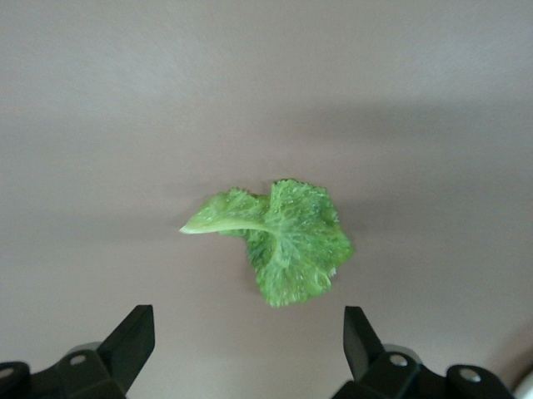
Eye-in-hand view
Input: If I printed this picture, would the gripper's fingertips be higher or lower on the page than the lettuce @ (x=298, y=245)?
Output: lower
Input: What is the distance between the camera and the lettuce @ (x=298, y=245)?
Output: approximately 331 mm
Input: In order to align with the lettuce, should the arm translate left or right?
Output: right
